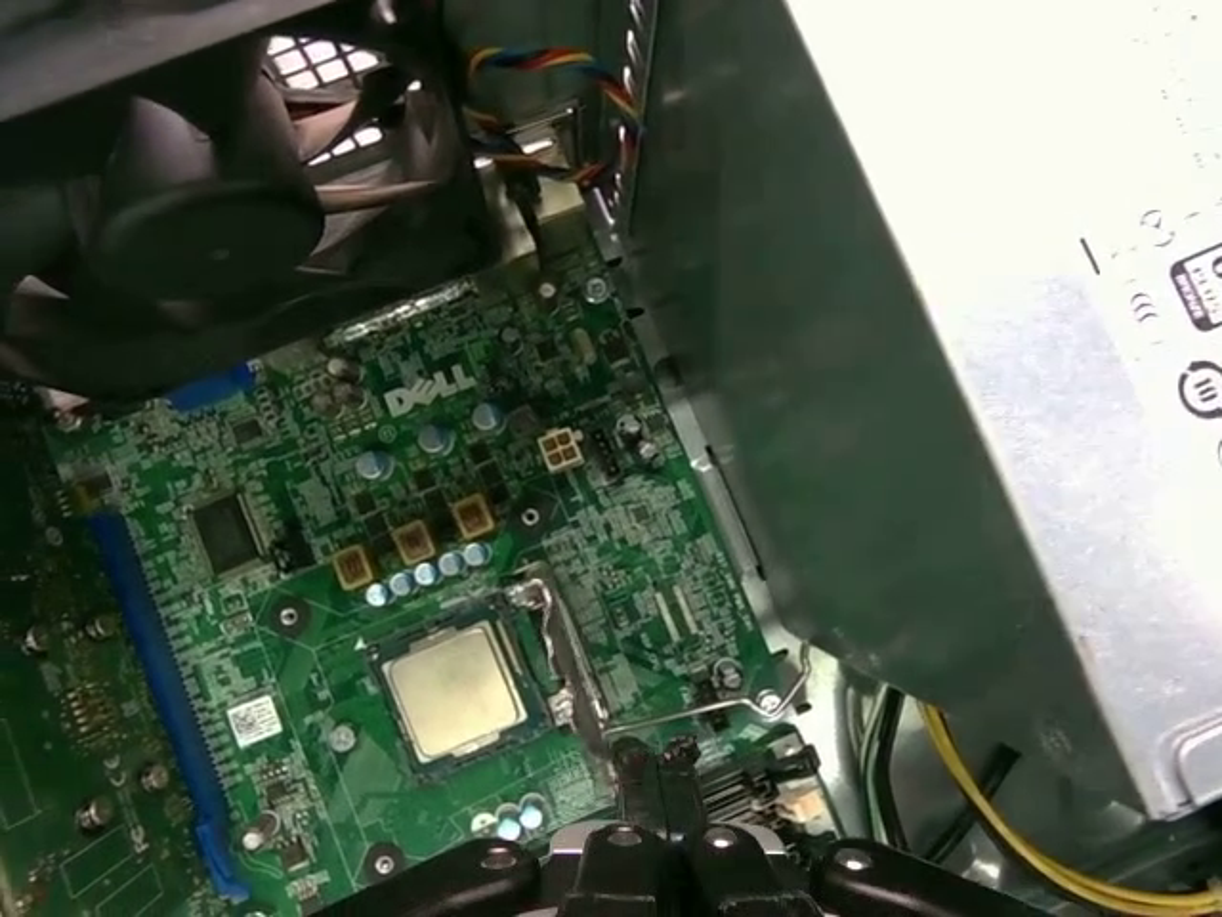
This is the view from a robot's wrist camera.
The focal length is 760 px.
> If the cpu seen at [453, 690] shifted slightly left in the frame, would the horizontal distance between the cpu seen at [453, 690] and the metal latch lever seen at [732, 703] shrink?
No.
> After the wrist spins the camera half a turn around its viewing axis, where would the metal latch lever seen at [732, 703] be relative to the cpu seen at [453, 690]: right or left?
Left.
